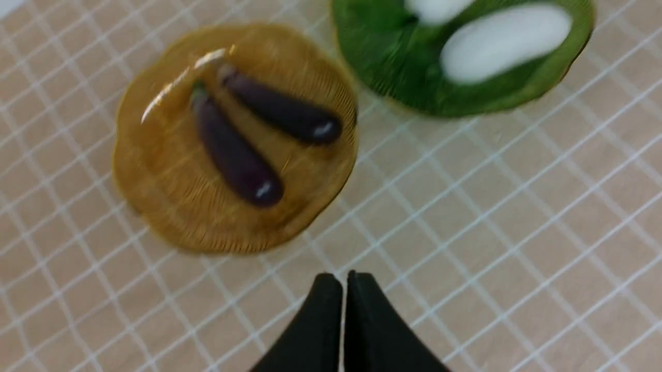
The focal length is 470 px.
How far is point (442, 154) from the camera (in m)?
0.452
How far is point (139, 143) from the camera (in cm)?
48.2
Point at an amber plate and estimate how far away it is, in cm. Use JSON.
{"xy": [171, 185], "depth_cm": 48.3}
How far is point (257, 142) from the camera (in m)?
0.485
